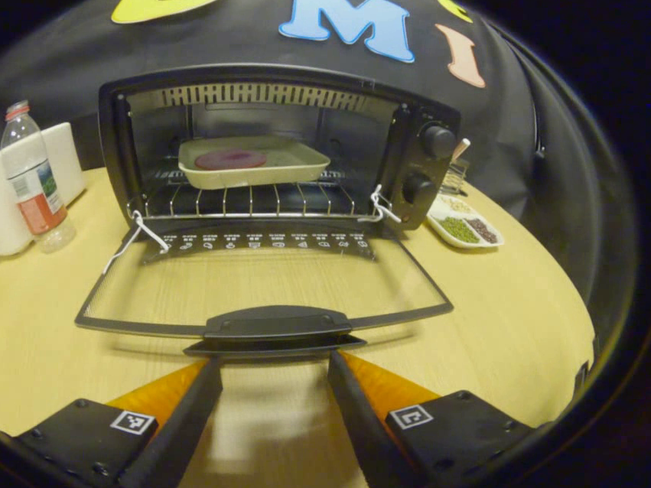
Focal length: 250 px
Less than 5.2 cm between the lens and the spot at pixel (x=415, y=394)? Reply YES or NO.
NO

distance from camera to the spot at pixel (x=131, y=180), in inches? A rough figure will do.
7

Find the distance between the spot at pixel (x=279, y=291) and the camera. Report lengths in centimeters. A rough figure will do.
21

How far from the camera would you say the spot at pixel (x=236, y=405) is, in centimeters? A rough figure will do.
12

